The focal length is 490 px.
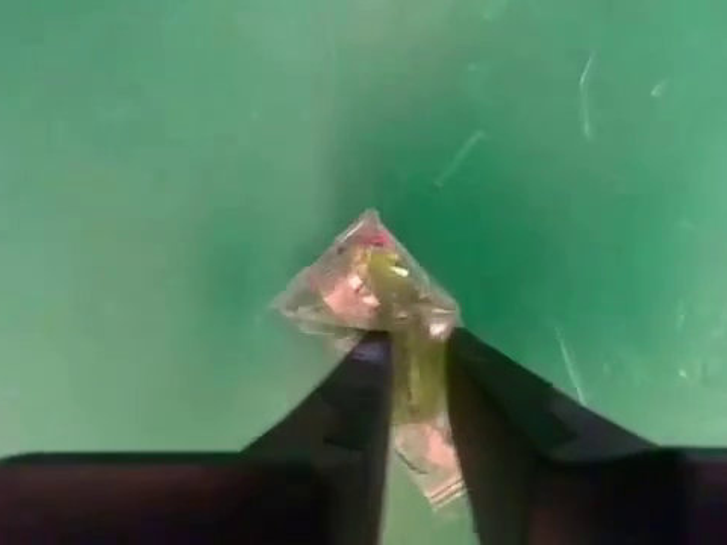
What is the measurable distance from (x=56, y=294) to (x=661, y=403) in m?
0.14

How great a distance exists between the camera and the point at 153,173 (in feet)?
0.35

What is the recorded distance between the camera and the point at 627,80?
9.3cm

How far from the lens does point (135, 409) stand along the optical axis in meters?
0.12

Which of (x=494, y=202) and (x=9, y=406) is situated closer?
(x=494, y=202)

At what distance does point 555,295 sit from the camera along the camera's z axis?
0.10 m

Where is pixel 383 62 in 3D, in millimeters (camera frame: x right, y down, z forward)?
(4, -41, 96)

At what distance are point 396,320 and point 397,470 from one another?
0.04 m

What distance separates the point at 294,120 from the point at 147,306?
54mm

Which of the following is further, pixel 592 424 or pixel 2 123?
pixel 2 123

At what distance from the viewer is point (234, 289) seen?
0.363 feet

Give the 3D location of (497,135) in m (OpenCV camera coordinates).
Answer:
(0.027, -0.027, 0.098)

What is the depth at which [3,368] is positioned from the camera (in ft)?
0.40

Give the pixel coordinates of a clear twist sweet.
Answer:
(371,288)

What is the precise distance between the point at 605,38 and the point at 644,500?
0.09m

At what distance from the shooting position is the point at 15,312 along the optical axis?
0.384 ft

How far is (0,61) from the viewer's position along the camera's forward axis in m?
0.10
